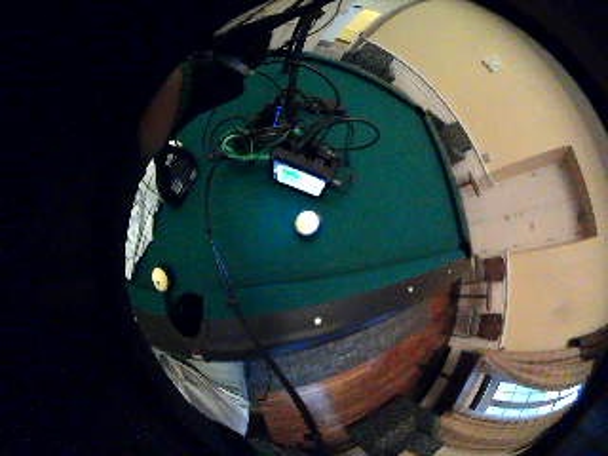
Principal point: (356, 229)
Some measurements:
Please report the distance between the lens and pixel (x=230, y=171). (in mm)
258 millimeters.

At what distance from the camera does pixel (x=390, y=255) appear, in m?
It's 0.433 meters away.

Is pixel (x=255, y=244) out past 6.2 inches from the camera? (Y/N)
Y.

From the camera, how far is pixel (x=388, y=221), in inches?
17.9 inches.

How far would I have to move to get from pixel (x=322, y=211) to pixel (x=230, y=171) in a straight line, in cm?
My estimate is 24.2 centimeters.

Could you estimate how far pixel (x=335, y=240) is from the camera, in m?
I'd estimate 0.359 meters.

